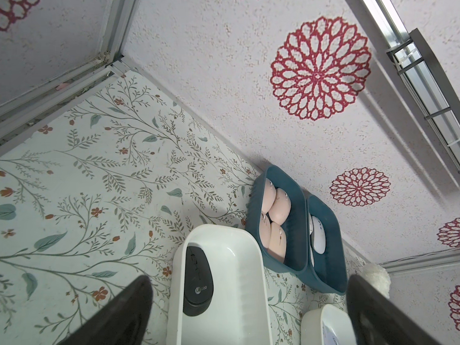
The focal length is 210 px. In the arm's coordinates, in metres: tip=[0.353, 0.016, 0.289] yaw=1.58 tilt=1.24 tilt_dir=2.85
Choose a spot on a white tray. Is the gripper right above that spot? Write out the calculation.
White tray: pixel (232, 328)
Going straight down, the gripper lands at: (111, 319)
Gap right in the picture ≈ 0.195 m
Gap up in the picture ≈ -0.006 m
Picture right, in the arm's axes = (cos(yaw), sin(yaw)) = (cos(1.58), sin(1.58)) = (-0.009, 1.000)
Picture up, in the arm's axes = (-sin(yaw), cos(yaw)) = (-1.000, -0.009)
Move = gap right × picture right + gap up × picture up = 0.195 × (-0.009, 1.000) + (-0.006) × (-1.000, -0.009) = (0.004, 0.195) m
Goal = tip + move = (0.353, 0.016) + (0.004, 0.195) = (0.357, 0.211) m
Length of the move = √(0.004² + 0.195²) = 0.195 m
Lined up (within 0.02 m)? 0.195 ≥ 0.02, so no
